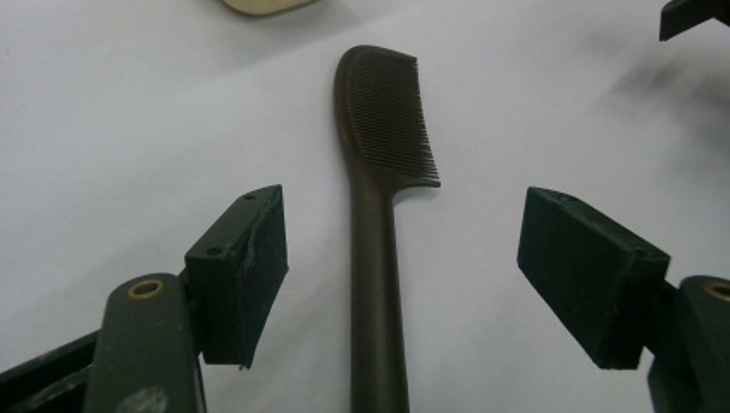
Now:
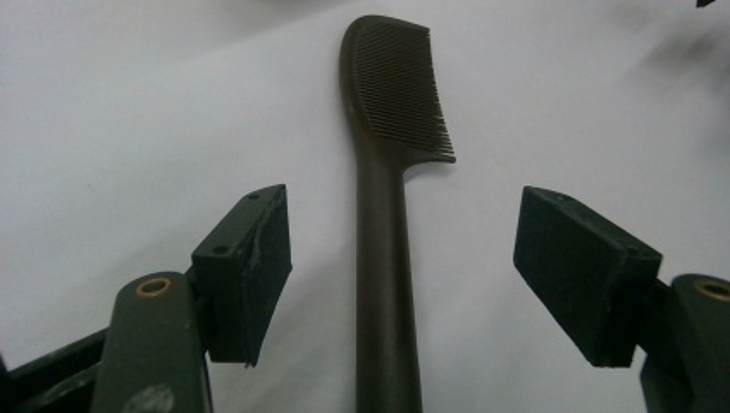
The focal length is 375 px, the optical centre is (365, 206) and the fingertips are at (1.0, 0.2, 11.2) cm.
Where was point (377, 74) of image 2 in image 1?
[370, 104]
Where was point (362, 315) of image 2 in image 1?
[355, 330]
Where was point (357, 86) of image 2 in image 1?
[351, 115]
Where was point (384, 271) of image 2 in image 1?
[376, 290]
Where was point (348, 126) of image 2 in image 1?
[342, 152]
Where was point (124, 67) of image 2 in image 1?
[130, 95]
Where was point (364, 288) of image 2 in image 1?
[357, 305]
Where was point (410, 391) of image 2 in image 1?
[400, 401]
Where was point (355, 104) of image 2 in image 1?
[348, 131]
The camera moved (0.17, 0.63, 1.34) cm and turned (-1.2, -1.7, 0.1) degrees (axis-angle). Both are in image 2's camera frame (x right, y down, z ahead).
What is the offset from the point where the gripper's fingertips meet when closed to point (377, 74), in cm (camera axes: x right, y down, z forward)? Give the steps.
In image 1: (370, 104)
Lens distortion: small
Without the rotation = (370, 104) rotated by (1.2, 1.7, -0.1) degrees = (381, 95)
Shift in y = 95 − 74 = 21 px
Pixels from centre = 95 − 206 = -111 px
Depth = (focal length × move down − pixels from centre × move ahead) / shift = (375 × 0.63 − (-111) × 1.34) / 21 = (236.25 − (-148.74)) / 21 = 384.99 / 21 = 18.3 cm
Right of the camera = (x − centre x) × depth / focal length = (377 − 365) × 18.3 / 375 = 0.6 cm
Down from the camera = (y − centre y) × depth / focal length = (74 − 206) × 18.3 / 375 = -6.4 cm
From the fingertips = (right, down, depth) − fingertips = (0.6, -6.4, 18.3) − (1.0, 0.2, 11.2) = (-0.4, -6.6, 7.1) cm
If I closed now, would that point be between the fingertips? no
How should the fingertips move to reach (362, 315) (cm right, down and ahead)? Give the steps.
In image 1: (355, 330)
Lens distortion: small
Without the rotation = (355, 330) rotated by (1.2, 1.7, -0.1) degrees = (366, 321)
Shift in y = 321 − 315 = 6 px, too small to triangulate
Depth by eye ≈ 12.2 cm
Right of the camera = (x − centre x) × depth / focal length = (362 − 365) × 12.2 / 375 = -0.1 cm
Down from the camera = (y − centre y) × depth / focal length = (315 − 206) × 12.2 / 375 = 3.5 cm
From the fingertips = (right, down, depth) − fingertips = (-0.1, 3.5, 12.2) − (1.0, 0.2, 11.2) = (-1.1, 3.3, 1.0) cm
If I closed now, would that point be between the fingertips? no
